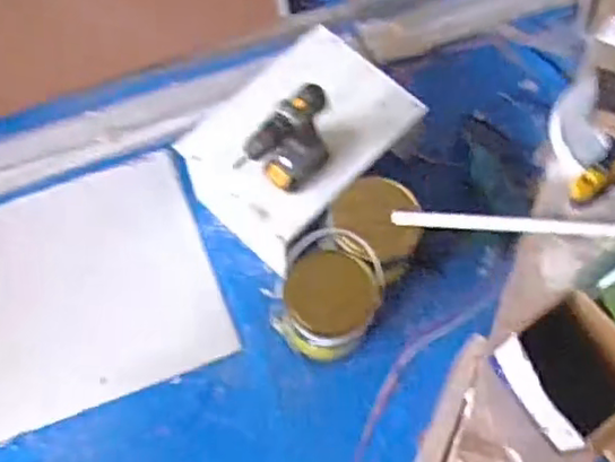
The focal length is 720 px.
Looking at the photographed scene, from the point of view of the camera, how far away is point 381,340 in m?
1.400

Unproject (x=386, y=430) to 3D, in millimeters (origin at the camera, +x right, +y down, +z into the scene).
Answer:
(148, 377, 1373)

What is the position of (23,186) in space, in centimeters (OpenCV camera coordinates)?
(-59.2, -9.2, 148.9)

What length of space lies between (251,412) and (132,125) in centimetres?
63.4

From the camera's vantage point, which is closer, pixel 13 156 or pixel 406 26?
pixel 13 156

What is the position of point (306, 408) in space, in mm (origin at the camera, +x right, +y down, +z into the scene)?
(-1, 338, 1383)

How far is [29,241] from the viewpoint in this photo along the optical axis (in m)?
1.481

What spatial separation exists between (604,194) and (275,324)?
0.708 meters

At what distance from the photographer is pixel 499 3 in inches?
67.55

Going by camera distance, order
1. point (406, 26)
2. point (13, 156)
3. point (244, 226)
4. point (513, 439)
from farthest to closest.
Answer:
1. point (406, 26)
2. point (13, 156)
3. point (244, 226)
4. point (513, 439)

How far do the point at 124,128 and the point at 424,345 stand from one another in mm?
751

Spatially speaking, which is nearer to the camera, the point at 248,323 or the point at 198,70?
the point at 248,323

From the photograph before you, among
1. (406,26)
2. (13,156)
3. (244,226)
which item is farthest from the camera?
(406,26)

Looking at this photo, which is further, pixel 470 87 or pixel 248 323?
pixel 470 87

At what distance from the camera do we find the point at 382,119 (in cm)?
139.0

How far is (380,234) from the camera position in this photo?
131.4cm

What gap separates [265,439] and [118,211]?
0.543 meters

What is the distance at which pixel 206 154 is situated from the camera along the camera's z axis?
1.324 meters

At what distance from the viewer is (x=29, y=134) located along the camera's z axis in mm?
1497

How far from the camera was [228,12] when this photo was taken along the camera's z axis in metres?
1.606

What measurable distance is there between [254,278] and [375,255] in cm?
29.8

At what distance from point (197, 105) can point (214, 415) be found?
2.108ft

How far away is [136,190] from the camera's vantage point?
4.861 ft
